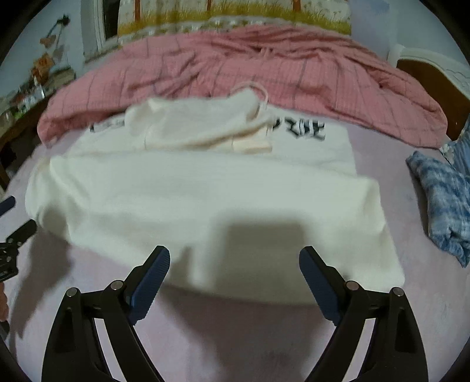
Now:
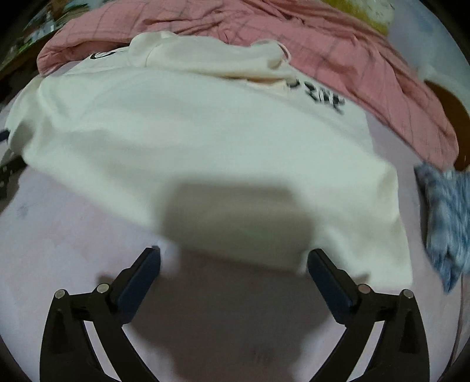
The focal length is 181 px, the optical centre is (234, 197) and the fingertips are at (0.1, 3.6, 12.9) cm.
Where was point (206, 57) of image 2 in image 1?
[194, 128]
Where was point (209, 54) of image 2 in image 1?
[196, 124]
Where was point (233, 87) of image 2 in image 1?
[221, 156]
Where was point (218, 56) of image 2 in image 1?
[204, 124]
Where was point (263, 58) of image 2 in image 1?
[241, 114]
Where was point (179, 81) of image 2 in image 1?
[178, 161]
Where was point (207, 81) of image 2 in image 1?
[200, 156]
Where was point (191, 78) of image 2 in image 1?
[187, 155]
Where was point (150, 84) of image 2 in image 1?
[155, 168]
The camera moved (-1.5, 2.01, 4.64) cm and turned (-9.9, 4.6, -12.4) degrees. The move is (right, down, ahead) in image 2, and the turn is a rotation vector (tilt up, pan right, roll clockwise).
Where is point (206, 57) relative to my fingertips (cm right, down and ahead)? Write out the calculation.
Same point in image 1: (194, 128)
Lens distortion: too large to triangulate
Estimated depth ≈ 17.1 cm
Right of the camera ≈ -3.5 cm
Down from the camera ≈ -17.2 cm
Offset = (right, down, depth) - fingertips = (-3.5, -17.2, 17.1) - (0.1, 3.6, 12.9) = (-3.6, -20.8, 4.2) cm
Would closing now pinch that exact spot? no
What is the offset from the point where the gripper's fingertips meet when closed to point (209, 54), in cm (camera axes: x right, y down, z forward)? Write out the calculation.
Same point in image 1: (196, 124)
Lens distortion: too large to triangulate
Estimated depth ≈ 17.7 cm
Right of the camera ≈ -3.2 cm
Down from the camera ≈ -18.4 cm
Offset = (right, down, depth) - fingertips = (-3.2, -18.4, 17.7) - (0.1, 3.6, 12.9) = (-3.3, -22.0, 4.8) cm
Would closing now pinch that exact spot? no
